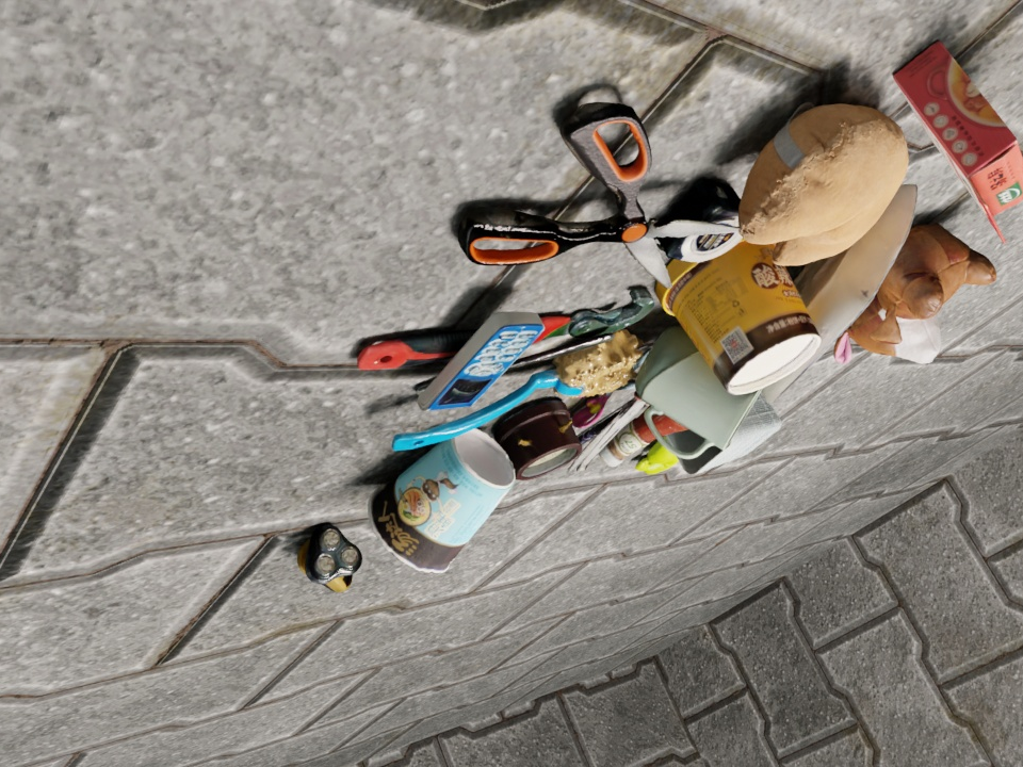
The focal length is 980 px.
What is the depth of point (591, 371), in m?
0.863
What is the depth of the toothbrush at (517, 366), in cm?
85.4
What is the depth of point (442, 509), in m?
0.909
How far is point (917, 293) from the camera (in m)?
1.001
